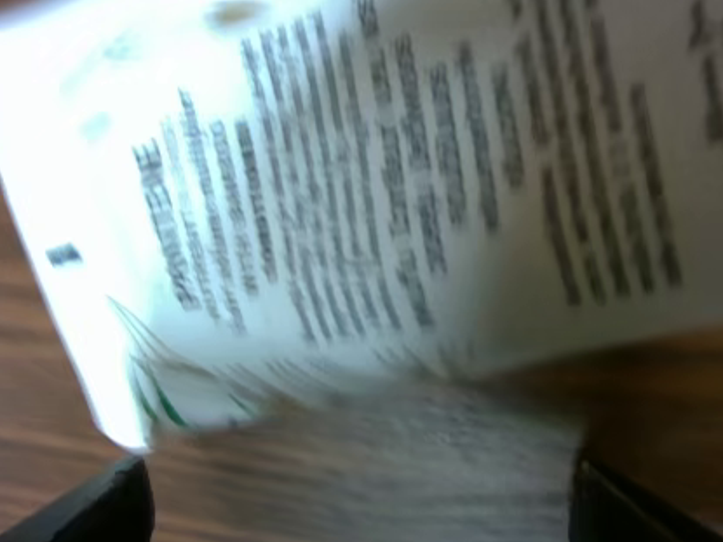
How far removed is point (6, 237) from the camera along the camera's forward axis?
0.109m

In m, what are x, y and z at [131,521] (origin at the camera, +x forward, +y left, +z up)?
(0.086, 0.036, -0.039)

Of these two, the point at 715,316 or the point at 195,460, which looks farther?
the point at 195,460

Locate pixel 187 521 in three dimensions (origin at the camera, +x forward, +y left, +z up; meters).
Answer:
(0.122, 0.038, -0.055)

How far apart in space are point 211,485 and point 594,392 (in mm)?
78

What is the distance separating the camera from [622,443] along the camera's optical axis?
3.66 inches

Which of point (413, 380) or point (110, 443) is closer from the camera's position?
point (413, 380)

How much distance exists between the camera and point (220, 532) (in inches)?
4.74

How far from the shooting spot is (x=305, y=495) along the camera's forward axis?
11.2cm

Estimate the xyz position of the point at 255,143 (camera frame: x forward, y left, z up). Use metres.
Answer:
(0.077, 0.014, 0.017)

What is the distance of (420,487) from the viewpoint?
0.344 ft

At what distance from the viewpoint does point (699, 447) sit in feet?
0.296

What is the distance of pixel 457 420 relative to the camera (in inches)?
3.89

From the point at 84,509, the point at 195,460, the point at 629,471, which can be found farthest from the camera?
the point at 195,460

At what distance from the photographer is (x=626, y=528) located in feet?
0.246

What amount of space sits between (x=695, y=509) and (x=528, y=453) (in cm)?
2.9

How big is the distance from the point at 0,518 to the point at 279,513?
0.075 metres

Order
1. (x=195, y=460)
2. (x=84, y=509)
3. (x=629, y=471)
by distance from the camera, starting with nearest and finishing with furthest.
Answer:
(x=84, y=509) → (x=629, y=471) → (x=195, y=460)

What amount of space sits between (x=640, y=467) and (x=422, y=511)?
4.0cm

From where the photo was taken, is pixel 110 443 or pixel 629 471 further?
pixel 110 443

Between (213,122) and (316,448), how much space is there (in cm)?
6.3

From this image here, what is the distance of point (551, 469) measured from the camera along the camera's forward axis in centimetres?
9.8
